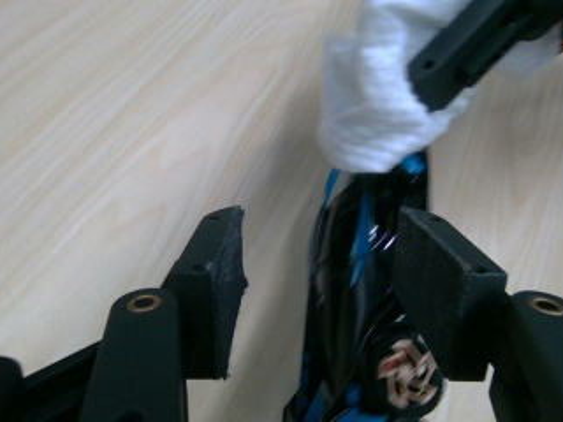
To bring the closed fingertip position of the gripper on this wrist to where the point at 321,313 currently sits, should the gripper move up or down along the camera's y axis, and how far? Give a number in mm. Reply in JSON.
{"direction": "down", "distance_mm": 27}

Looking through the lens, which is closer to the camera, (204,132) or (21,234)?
(21,234)

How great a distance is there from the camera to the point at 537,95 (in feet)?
0.824

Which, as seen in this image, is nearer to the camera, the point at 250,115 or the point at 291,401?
the point at 291,401

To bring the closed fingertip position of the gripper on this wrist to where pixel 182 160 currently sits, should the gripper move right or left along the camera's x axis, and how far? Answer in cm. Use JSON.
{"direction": "left", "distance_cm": 6.4}

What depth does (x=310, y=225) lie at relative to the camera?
7.59 inches

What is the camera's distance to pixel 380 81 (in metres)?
0.103

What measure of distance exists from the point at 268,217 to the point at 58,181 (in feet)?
0.347

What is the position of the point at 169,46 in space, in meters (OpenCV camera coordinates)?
(-0.070, -0.103, 0.239)

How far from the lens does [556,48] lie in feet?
0.474

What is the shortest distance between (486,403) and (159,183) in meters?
0.182

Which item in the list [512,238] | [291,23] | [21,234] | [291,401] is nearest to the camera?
[291,401]

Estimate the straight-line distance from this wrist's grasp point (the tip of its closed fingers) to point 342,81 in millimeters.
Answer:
46

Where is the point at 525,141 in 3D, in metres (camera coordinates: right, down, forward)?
(0.150, -0.043, 0.232)

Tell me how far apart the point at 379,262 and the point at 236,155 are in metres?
0.114

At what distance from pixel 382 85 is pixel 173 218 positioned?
0.123 meters

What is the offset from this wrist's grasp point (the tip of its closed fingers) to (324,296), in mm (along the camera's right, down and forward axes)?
(3, 21, 14)

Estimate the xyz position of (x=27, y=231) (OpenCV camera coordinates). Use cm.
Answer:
(-11.8, 0.9, 17.8)

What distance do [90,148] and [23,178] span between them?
0.034 m

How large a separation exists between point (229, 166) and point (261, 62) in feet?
0.262

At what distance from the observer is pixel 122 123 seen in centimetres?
21.0

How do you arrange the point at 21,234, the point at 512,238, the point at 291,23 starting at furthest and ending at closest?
the point at 291,23, the point at 512,238, the point at 21,234

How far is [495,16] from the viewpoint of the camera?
4.25 inches

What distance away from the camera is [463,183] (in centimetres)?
21.3

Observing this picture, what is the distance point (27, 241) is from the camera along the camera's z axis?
176mm

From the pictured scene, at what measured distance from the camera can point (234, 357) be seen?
0.162 metres

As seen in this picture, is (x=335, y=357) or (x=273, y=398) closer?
(x=335, y=357)
